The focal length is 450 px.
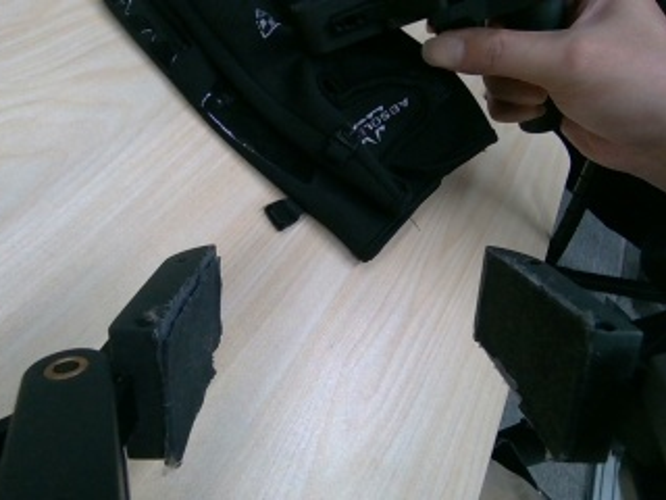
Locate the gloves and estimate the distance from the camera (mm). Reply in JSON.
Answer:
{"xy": [338, 115], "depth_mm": 222}

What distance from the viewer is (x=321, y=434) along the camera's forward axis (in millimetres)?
180

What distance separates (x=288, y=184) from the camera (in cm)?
21.9

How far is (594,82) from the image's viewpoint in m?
0.21

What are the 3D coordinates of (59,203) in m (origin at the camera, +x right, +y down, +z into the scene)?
(-0.105, -0.018, 0.168)

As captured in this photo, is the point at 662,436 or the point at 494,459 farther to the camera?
the point at 494,459

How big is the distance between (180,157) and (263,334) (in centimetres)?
8.9

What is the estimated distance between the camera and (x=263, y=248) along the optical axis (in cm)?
20.3

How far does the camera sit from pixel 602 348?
7.0 cm

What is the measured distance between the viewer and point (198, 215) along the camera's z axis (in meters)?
0.19

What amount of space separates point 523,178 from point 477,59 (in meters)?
0.14

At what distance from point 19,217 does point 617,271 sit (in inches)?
68.33

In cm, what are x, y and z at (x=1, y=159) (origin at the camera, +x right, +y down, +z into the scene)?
(-12.6, -3.4, 16.4)

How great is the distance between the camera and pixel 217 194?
20.3 centimetres

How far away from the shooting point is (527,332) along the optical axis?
8.7 cm

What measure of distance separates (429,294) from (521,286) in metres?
0.15

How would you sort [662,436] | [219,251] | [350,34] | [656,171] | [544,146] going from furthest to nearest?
[544,146] → [656,171] → [350,34] → [219,251] → [662,436]

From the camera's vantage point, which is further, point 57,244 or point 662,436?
point 57,244
